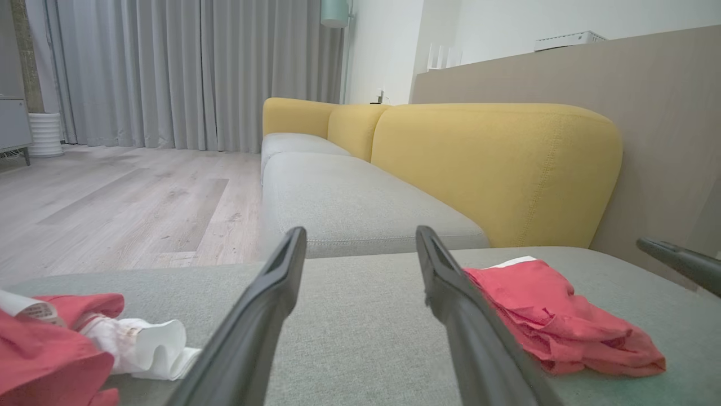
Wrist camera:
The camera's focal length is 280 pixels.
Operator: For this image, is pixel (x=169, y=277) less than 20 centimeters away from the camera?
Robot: No
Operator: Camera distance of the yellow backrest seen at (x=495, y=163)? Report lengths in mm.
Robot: The yellow backrest seen at (x=495, y=163) sits about 769 millimeters away.
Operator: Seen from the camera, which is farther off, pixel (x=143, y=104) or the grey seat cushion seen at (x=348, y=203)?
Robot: Pixel (x=143, y=104) is farther.
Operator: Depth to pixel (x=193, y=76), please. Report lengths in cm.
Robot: It's 291.3 centimeters away.
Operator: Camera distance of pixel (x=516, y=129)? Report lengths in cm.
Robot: Depth: 72.4 centimeters.
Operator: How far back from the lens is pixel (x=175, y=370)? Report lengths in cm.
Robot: Around 20.2 centimeters.
